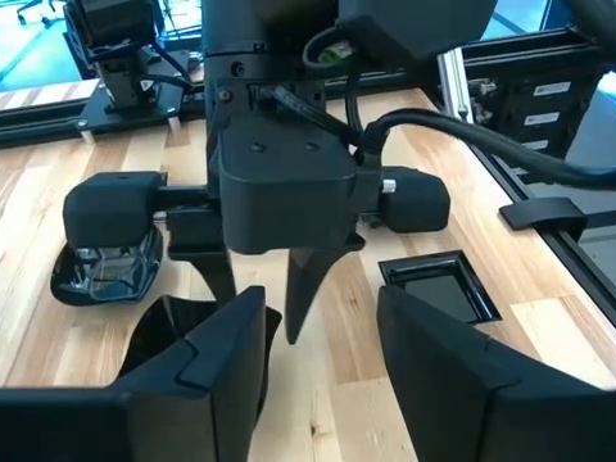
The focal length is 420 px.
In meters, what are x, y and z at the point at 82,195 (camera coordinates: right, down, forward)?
(-0.101, -0.016, 0.181)

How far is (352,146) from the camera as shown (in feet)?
0.582

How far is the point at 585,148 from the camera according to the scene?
194.3cm

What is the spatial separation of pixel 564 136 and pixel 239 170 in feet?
2.021

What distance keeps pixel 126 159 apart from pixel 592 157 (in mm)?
2054

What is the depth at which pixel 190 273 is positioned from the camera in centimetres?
32.7

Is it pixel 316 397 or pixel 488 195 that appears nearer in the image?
pixel 316 397

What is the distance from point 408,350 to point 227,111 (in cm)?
13.3

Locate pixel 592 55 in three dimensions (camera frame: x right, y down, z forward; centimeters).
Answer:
(35.6, -22.0, 53.8)

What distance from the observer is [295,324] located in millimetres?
238

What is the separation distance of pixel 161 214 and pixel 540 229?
29.2 cm

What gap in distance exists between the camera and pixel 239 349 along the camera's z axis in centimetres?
7.3

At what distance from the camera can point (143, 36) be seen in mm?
452

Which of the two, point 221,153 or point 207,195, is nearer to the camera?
point 221,153

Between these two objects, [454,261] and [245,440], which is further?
[454,261]

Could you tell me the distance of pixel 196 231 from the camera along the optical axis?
7.90 inches

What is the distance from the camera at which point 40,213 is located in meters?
0.398
